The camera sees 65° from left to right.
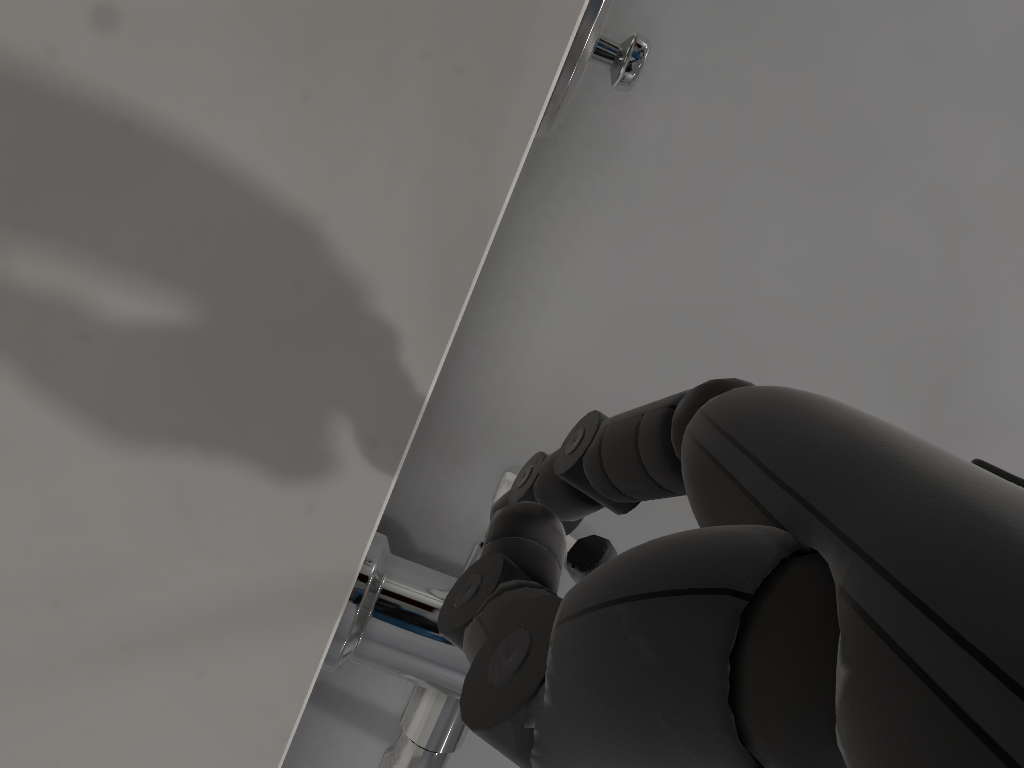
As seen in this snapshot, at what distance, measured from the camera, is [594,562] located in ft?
0.728

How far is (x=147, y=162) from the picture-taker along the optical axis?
21.4 centimetres

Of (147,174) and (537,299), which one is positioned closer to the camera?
(147,174)

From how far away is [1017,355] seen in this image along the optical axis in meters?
0.368

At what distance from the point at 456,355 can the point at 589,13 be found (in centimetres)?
15.9

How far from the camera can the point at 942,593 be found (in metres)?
0.068

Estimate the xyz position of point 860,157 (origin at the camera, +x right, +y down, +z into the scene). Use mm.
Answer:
(151, -98, 351)

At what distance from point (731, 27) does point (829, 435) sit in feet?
0.960

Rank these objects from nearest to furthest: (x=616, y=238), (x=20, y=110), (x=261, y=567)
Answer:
(x=20, y=110), (x=261, y=567), (x=616, y=238)

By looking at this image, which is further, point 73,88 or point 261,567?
point 261,567

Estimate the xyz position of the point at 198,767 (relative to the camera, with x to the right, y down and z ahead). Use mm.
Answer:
(-96, 117, 247)

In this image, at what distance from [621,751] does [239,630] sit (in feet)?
0.580

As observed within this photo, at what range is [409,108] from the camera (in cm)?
21.7

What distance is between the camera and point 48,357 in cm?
22.1

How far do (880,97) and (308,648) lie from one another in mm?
317

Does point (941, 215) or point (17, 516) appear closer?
point (17, 516)

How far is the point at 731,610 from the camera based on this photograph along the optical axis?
0.084 meters

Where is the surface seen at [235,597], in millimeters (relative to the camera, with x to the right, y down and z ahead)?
(-82, 63, 238)

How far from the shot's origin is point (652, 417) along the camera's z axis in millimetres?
148

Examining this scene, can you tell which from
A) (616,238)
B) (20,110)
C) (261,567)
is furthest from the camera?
(616,238)

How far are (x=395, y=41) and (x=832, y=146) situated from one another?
0.714 feet

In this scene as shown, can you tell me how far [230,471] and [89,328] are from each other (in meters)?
0.054

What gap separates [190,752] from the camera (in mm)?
246
